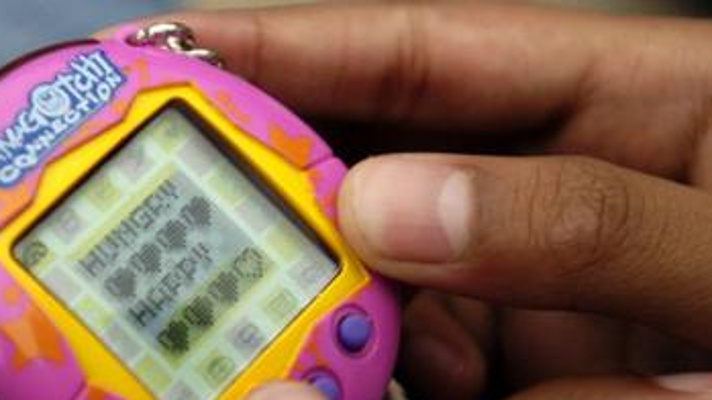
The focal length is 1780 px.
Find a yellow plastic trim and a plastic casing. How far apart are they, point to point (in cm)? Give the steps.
Yellow plastic trim: pixel (94, 347), depth: about 17.2 cm
Plastic casing: pixel (62, 350), depth: about 17.1 cm
Offset in the image plane: about 0.3 cm
Depth offset = 17.2 - 17.1 = 0.1 cm
Total distance = sqrt(offset in the image plane^2 + depth offset^2) = sqrt(0.3^2 + 0.1^2) = 0.3 cm
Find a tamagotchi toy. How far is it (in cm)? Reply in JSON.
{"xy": [147, 262], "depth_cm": 17.6}
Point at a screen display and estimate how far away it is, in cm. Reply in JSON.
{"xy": [178, 262], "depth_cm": 17.7}
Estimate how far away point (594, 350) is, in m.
0.211
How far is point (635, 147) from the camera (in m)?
0.210
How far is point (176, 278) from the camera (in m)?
0.176
